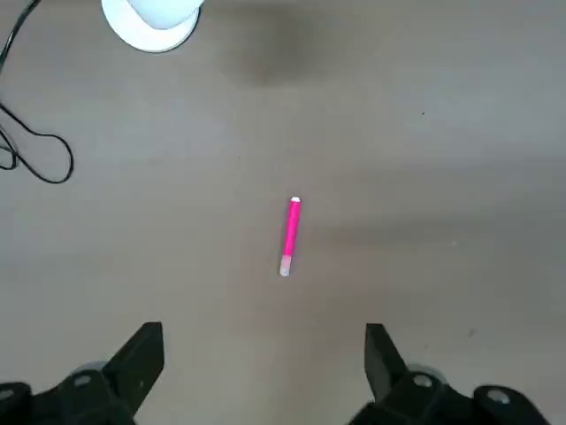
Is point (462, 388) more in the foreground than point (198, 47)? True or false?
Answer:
false
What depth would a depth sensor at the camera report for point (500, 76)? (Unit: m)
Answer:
about 0.533 m
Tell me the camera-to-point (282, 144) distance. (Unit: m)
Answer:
about 0.545 m
